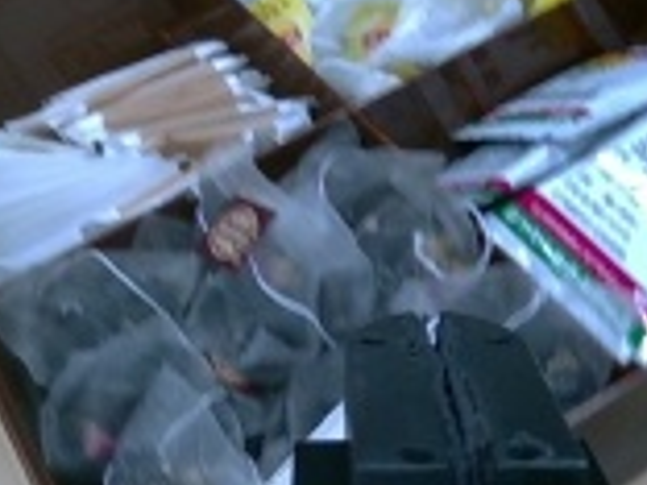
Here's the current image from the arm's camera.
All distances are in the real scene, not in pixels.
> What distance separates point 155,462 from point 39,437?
1.2 inches.
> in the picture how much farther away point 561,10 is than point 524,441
8.9 inches.
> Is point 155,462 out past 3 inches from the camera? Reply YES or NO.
YES.
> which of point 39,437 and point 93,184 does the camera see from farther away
Point 93,184.
